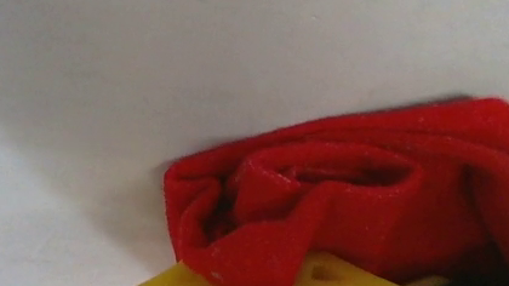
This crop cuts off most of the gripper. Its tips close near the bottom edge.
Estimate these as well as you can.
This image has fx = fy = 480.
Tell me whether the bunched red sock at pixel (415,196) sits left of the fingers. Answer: No
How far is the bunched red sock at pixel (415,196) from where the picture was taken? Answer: 9 cm
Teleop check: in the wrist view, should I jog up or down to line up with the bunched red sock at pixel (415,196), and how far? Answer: Up by 2 cm
